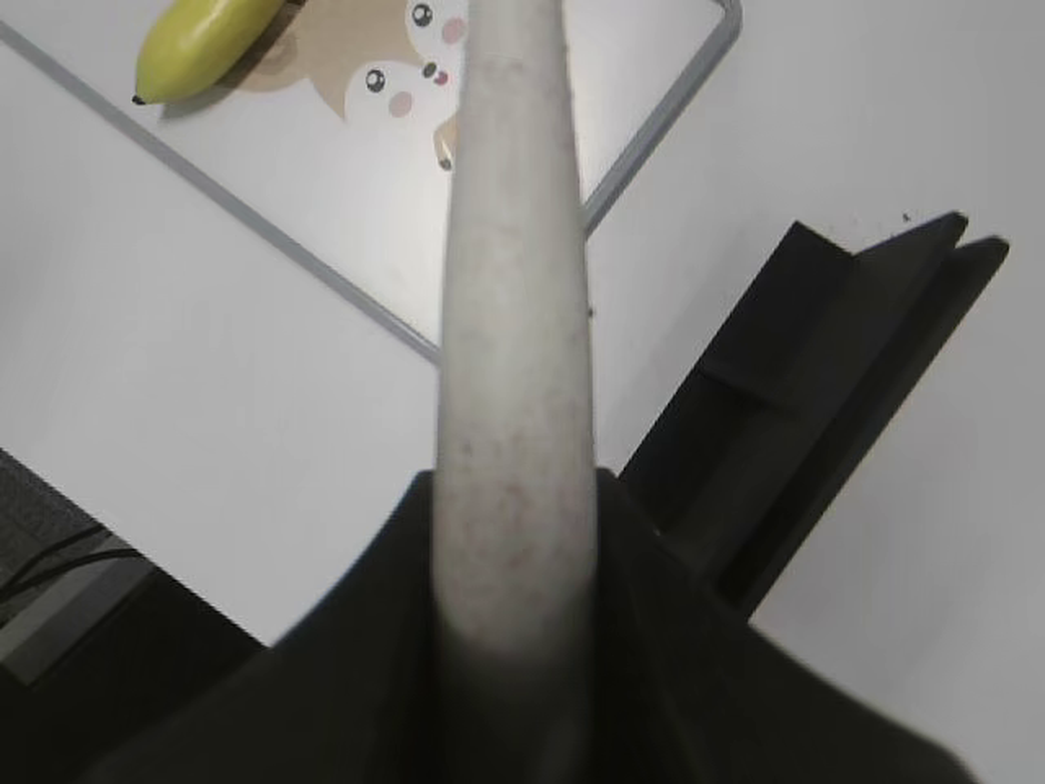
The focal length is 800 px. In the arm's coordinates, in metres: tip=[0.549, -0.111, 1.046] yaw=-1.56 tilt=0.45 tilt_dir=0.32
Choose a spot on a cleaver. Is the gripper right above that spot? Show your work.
Cleaver: at (510, 294)
Spot straight below the gripper: (517, 529)
Gap right in the picture ≈ 0.003 m
Gap up in the picture ≈ 0.033 m
Picture right, in the arm's axes = (cos(yaw), sin(yaw)) = (cos(-1.56), sin(-1.56)) = (0.011, -1.000)
Picture up, in the arm's axes = (-sin(yaw), cos(yaw)) = (1.000, 0.011)
Move = gap right × picture right + gap up × picture up = 0.003 × (0.011, -1.000) + 0.033 × (1.000, 0.011) = (0.033, -0.003) m
New position = tip + move = (0.549, -0.111) + (0.033, -0.003) = (0.582, -0.114) m
Length of the move = √(0.033² + (-0.003)²) = 0.033 m
Lined up (within 0.02 m)? 0.033 ≥ 0.02, so no
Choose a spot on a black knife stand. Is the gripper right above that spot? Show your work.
Black knife stand: at (817, 376)
Spot straight below the gripper: (517, 529)
Gap right in the picture ≈ 0.083 m
Gap up in the picture ≈ 0.020 m
Picture right, in the arm's axes = (cos(yaw), sin(yaw)) = (cos(-1.56), sin(-1.56)) = (0.011, -1.000)
Picture up, in the arm's axes = (-sin(yaw), cos(yaw)) = (1.000, 0.011)
Move = gap right × picture right + gap up × picture up = 0.083 × (0.011, -1.000) + 0.020 × (1.000, 0.011) = (0.021, -0.083) m
New position = tip + move = (0.549, -0.111) + (0.021, -0.083) = (0.570, -0.194) m
Length of the move = √(0.021² + (-0.083)²) = 0.086 m
Lined up (within 0.02 m)? 0.086 ≥ 0.02, so no
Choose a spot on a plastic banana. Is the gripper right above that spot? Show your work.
Plastic banana: at (201, 43)
Spot straight below the gripper: (517, 529)
Gap right in the picture ≈ -0.175 m
Gap up in the picture ≈ 0.172 m
Picture right, in the arm's axes = (cos(yaw), sin(yaw)) = (cos(-1.56), sin(-1.56)) = (0.011, -1.000)
Picture up, in the arm's axes = (-sin(yaw), cos(yaw)) = (1.000, 0.011)
Move = gap right × picture right + gap up × picture up = -0.175 × (0.011, -1.000) + 0.172 × (1.000, 0.011) = (0.170, 0.177) m
New position = tip + move = (0.549, -0.111) + (0.170, 0.177) = (0.719, 0.066) m
Length of the move = √(0.170² + 0.177²) = 0.245 m
Lined up (within 0.02 m)? 0.245 ≥ 0.02, so no
